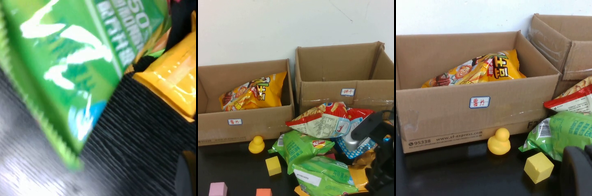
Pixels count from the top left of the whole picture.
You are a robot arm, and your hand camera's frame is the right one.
- viewer distance to the green bag located at (576, 132): 43.0cm
- viewer distance to the yellow cube located at (538, 166): 45.5cm
- width across the yellow cube located at (538, 166): 5.0cm
